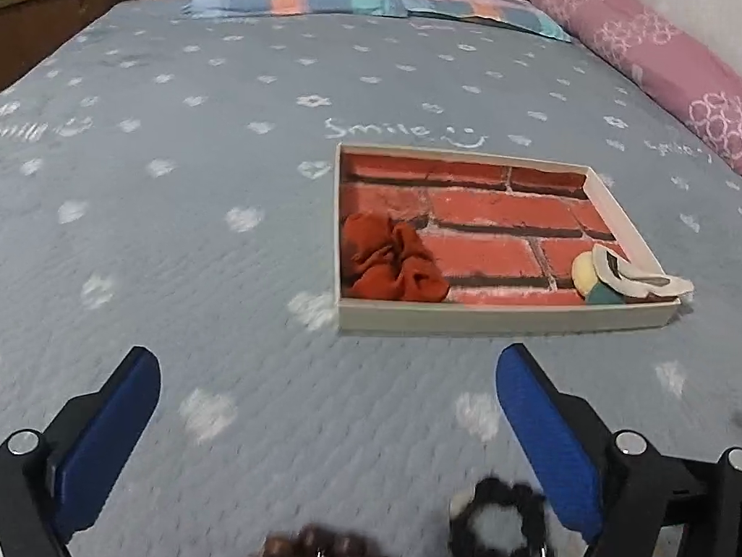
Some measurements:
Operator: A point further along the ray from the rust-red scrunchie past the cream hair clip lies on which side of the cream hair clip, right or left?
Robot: Right.
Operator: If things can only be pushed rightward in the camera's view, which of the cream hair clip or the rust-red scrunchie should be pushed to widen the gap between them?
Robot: The cream hair clip.
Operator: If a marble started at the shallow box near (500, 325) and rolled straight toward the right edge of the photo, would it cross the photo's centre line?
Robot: No.
